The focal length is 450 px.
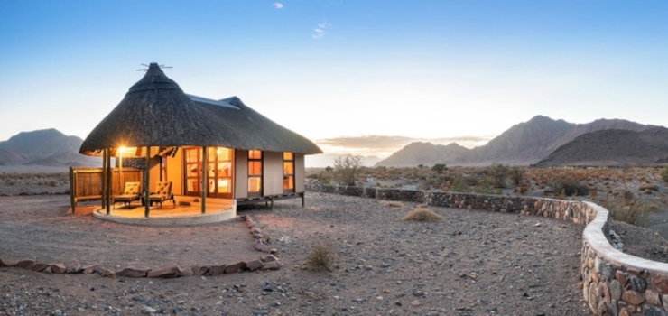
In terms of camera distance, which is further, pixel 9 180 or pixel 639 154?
pixel 639 154

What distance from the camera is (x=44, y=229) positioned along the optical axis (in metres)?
9.65

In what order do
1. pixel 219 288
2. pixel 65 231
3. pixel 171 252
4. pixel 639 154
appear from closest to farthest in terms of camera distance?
pixel 219 288, pixel 171 252, pixel 65 231, pixel 639 154

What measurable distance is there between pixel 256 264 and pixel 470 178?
24.8 m

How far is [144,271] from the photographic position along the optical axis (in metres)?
6.16

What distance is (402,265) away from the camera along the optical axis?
7.56 m

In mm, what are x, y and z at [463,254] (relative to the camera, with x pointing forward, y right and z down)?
(8430, 2415, 1793)

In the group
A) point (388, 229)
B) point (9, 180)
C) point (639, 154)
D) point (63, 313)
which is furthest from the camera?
point (639, 154)

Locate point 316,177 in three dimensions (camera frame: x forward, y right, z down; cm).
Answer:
(3941, -153, 169)

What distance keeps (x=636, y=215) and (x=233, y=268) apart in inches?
446

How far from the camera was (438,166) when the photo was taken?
42750 millimetres

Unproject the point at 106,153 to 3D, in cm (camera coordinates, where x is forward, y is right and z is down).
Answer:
(1227, -616, -13)

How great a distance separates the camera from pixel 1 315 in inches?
178

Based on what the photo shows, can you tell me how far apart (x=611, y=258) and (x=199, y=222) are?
9325 millimetres

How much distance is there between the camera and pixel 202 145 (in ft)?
38.1

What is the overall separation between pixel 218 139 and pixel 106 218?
3417 millimetres

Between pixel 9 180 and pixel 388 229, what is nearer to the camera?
pixel 388 229

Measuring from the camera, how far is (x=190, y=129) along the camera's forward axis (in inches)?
467

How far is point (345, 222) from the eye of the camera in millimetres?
12414

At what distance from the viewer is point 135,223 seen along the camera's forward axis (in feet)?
36.0

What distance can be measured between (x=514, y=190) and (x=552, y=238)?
1442 centimetres

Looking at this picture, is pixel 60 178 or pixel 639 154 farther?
pixel 639 154

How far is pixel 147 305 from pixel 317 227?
6.24 m
